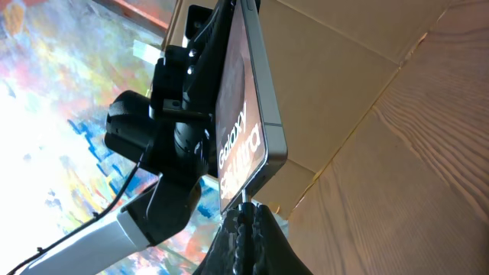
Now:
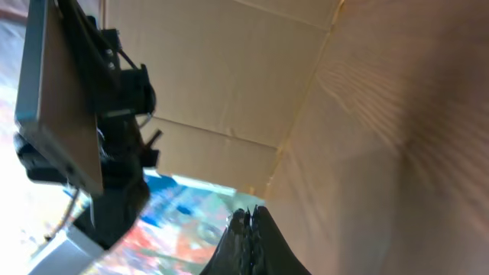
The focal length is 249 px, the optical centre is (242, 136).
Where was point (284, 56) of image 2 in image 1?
[346, 81]
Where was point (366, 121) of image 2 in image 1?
[441, 170]
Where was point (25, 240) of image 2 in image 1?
[51, 201]
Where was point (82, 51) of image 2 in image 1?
moved
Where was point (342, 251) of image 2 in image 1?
out of view
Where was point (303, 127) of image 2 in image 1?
[351, 158]
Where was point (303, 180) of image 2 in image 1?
[343, 214]
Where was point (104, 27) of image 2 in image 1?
[176, 19]
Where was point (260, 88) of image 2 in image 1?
[312, 108]
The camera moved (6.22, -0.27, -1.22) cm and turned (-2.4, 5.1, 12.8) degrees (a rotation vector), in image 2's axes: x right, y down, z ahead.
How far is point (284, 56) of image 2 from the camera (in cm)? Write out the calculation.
In image 1: (346, 81)
Lens distortion: small
With the camera's turn undone = (346, 81) rotated by (2.4, -5.1, -12.8) degrees = (307, 53)
Parallax in x = 307 - 284 = 23 px
Pixels from centre = 307 - 242 = 65 px
Depth = (focal length · move right - pixels from centre · move ahead) / parallax = (249 · 6.22 - 65 · (-1.22)) / 23 = (1548.78 - (-79.3)) / 23 = 1628.08 / 23 = 70.8 cm
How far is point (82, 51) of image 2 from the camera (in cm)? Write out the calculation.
In image 1: it moved, so can't triangulate
Depth ≈ 18.8 cm
